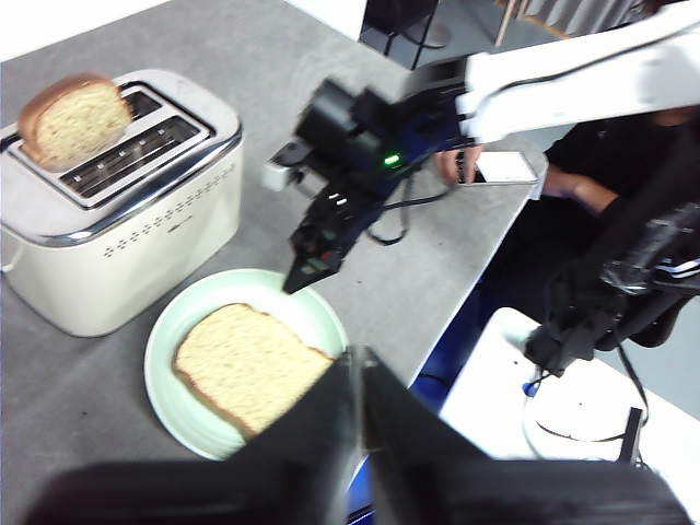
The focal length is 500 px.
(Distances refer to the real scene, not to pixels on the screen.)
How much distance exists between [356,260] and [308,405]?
0.59 metres

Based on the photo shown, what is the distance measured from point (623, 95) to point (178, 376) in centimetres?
48.1

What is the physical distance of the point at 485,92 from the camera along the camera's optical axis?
15.01 inches

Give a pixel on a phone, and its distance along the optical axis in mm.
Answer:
[498, 166], 882 mm

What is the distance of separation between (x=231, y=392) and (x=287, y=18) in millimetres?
834

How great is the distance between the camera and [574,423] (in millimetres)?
605

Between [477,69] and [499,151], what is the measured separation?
56.5cm

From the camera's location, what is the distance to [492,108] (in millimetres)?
386

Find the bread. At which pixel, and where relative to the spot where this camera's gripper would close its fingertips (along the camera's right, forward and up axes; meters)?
(246,366), offset (-0.120, 0.405, -0.085)

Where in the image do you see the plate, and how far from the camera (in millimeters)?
(176, 329), 554 millimeters

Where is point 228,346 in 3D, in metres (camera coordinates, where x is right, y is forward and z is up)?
(-0.144, 0.549, -0.092)

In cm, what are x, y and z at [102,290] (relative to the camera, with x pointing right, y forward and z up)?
(-24.5, 47.8, -2.6)

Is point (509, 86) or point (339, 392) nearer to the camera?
point (339, 392)

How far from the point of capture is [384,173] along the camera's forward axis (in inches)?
16.98

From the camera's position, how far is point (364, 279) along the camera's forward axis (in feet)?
2.21

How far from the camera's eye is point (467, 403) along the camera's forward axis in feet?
1.97

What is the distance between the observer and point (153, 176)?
0.46 metres

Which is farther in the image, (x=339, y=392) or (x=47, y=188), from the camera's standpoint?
(x=47, y=188)

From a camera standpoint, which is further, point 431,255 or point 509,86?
point 431,255

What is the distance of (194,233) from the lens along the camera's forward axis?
1.802 ft

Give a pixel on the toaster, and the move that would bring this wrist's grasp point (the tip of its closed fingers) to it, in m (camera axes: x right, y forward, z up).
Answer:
[121, 242], offset (-0.213, 0.318, 0.046)
